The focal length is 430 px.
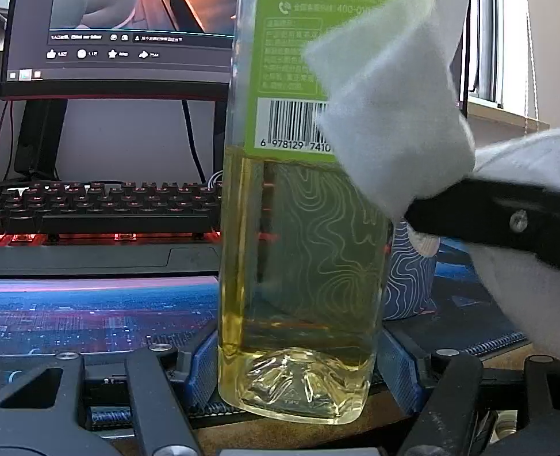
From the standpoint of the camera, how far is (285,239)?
0.347ft

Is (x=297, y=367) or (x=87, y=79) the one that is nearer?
(x=297, y=367)

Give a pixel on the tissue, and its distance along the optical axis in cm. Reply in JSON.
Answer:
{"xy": [395, 94], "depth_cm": 8.7}

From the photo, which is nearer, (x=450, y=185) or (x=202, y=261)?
(x=450, y=185)

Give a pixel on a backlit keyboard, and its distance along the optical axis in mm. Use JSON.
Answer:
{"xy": [90, 215], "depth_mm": 257}

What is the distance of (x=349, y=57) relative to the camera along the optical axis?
0.087 m

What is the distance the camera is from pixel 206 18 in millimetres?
441

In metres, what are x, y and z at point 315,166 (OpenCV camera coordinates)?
(0.008, -0.015, 0.101)

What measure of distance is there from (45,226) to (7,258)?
0.034 meters

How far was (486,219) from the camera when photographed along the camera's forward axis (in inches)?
3.69

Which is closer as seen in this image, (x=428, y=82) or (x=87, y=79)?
(x=428, y=82)

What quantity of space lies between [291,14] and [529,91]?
102.3cm

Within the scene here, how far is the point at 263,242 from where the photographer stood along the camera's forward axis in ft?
0.352

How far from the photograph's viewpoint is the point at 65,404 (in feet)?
0.232

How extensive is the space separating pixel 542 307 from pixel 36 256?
0.254 meters

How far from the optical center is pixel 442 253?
33.5cm

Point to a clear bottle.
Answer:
[309,129]

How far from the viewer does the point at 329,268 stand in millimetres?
106

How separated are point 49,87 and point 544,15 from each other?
1149 millimetres

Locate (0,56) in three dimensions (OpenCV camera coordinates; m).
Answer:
(-0.380, -0.230, 0.460)
